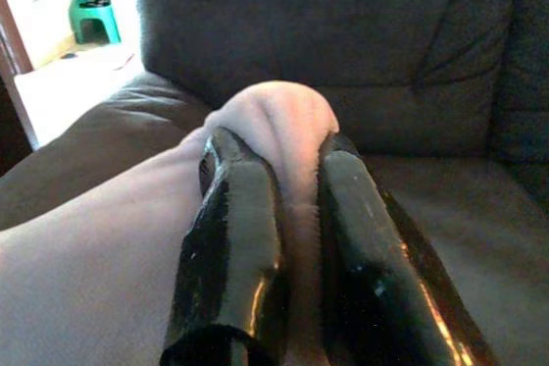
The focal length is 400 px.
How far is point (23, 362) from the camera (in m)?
0.084
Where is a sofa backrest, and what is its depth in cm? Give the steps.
Location: (379, 8)
Edge pixels: (142, 30), (509, 30)
Size in the image = 509 − 142 = 367 px
Physical size ≈ 63.5 cm
Depth = focal length × physical size / size in the image = 400 × 63.5 / 367 = 69.2 cm
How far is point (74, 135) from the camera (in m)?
0.579
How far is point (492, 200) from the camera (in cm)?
57.2
